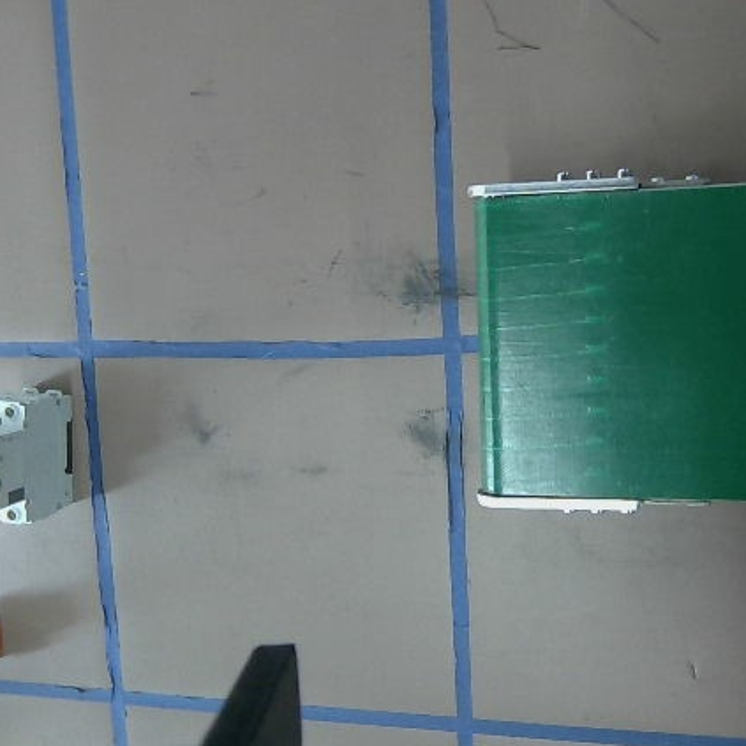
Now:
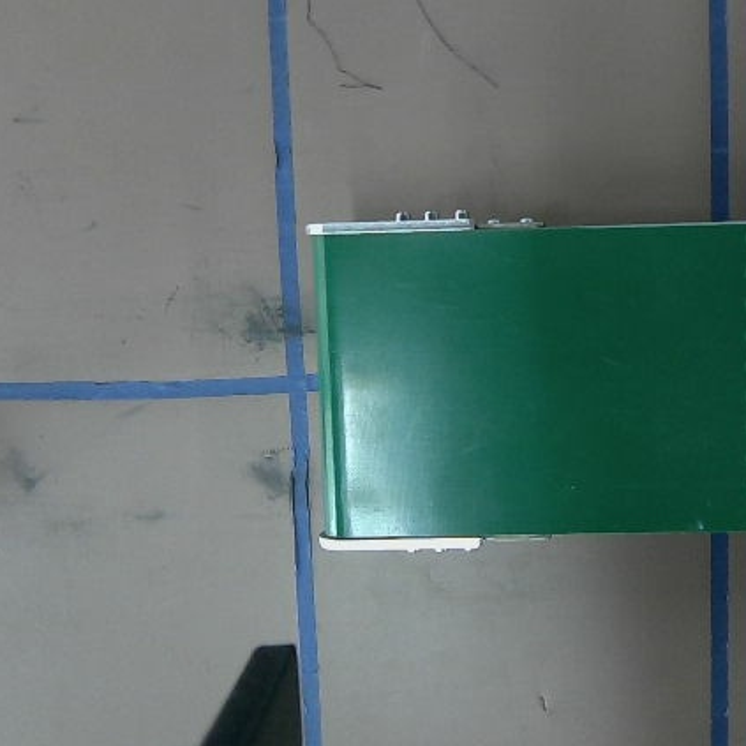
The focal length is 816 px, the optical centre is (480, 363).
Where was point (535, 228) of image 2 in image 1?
[701, 185]
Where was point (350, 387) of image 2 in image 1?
[506, 348]
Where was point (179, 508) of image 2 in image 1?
[339, 464]
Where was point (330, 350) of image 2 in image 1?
[490, 310]
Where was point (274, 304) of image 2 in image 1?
[431, 267]
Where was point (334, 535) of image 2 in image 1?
[491, 492]
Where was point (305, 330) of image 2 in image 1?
[461, 292]
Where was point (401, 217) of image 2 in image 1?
[562, 177]
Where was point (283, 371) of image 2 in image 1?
[438, 332]
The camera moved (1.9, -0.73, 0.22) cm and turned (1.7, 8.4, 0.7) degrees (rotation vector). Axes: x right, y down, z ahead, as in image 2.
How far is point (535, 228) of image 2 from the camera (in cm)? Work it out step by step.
Match in image 1: (701, 185)
Lens distortion: small
Corrected for the turn = (701, 185) rotated by (-1.7, -8.4, -0.7) degrees = (574, 213)
Parallax in x = 574 − 535 = 39 px
Pixels from centre = 574 − 480 = 94 px
Depth = (focal length × move right − pixels from centre × move ahead) / parallax = (816 × 1.9 − 94 × 0.22) / 39 = (1550.4 − 20.68) / 39 = 1529.72 / 39 = 39.2 cm
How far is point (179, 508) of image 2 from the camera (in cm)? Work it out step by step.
Match in image 1: (339, 464)
Lens distortion: small
Corrected for the turn = (339, 464) rotated by (-1.7, -8.4, -0.7) degrees = (212, 496)
Parallax in x = 212 − 179 = 33 px
Pixels from centre = 212 − 480 = -268 px
Depth = (focal length × move right − pixels from centre × move ahead) / parallax = (816 × 1.9 − (-268) × 0.22) / 33 = (1550.4 − (-58.96)) / 33 = 1609.36 / 33 = 48.8 cm
